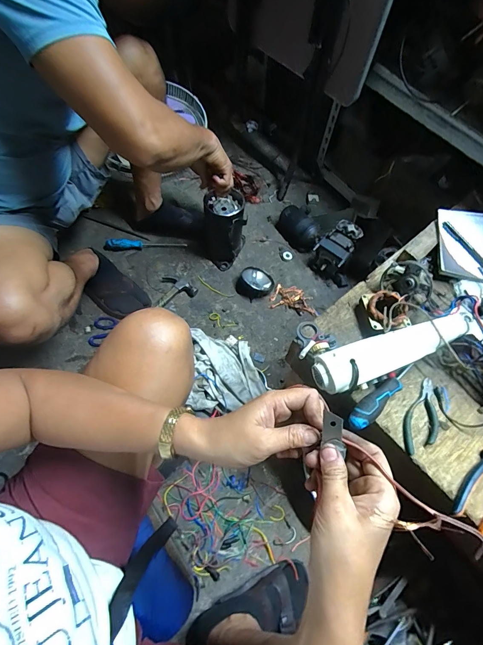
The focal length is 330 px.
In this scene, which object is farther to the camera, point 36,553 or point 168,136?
point 168,136

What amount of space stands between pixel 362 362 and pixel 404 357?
0.071m

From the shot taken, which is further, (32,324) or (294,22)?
(294,22)

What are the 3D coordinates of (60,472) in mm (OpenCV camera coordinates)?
(-225, 187, 409)

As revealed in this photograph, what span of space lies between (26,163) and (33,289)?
0.883ft

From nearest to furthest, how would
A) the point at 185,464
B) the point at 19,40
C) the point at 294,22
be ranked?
the point at 19,40, the point at 185,464, the point at 294,22

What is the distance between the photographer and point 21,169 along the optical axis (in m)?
0.631

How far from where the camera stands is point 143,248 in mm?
1054

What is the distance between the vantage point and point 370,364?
1.695ft

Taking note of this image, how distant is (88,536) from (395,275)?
25.54 inches

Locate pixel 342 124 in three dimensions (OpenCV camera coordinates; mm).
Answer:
(338, -659, 1079)

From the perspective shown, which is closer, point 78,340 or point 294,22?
point 78,340

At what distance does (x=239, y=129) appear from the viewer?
4.651 ft

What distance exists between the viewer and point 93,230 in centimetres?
106.5

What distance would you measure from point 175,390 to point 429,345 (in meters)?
0.413

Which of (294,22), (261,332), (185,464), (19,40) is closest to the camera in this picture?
(19,40)

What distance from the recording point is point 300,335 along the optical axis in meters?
0.595

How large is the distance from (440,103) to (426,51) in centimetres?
13.1

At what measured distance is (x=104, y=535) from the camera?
0.422 m

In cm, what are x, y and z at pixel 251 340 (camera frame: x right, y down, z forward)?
(3.0, 5.3, 94.3)

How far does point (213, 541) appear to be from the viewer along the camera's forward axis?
2.305ft

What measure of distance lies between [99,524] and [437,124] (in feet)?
3.632

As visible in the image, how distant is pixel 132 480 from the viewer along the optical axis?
17.41 inches
